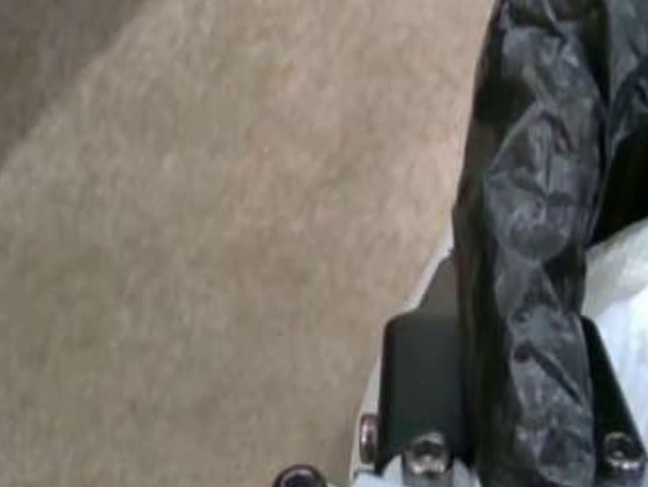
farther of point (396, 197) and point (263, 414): point (396, 197)
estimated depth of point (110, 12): 502 millimetres
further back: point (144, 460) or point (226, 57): point (226, 57)
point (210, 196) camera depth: 461 millimetres
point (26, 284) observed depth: 422 millimetres
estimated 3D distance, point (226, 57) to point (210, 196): 91 millimetres
